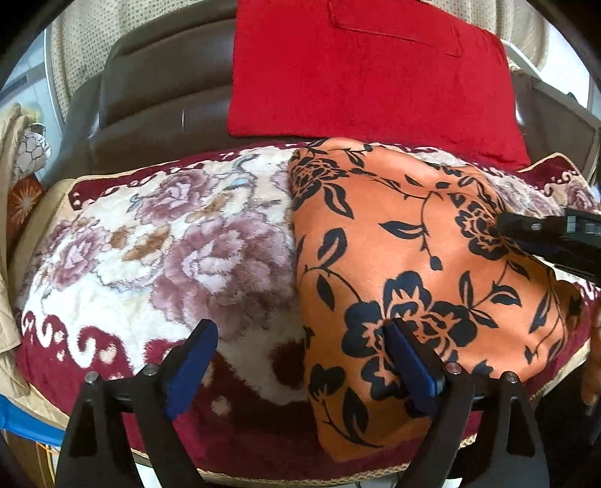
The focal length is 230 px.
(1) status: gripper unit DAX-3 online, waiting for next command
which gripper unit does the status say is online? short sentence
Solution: The gripper unit online is DAX-3.
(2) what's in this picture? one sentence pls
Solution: Black gripper arms with blue pads reach toward an orange pillow with a black floral print, on a dark sofa draped with a flowered cover and with a red cushion or cloth at the back.
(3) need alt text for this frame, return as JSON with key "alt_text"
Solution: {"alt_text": "Robot grippers near an orange pillow with black flowers on a floral-covered couch"}
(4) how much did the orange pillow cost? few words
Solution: Can't tell from the photo.
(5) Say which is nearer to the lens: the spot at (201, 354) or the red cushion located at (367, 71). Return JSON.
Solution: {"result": "spot at (201, 354)"}
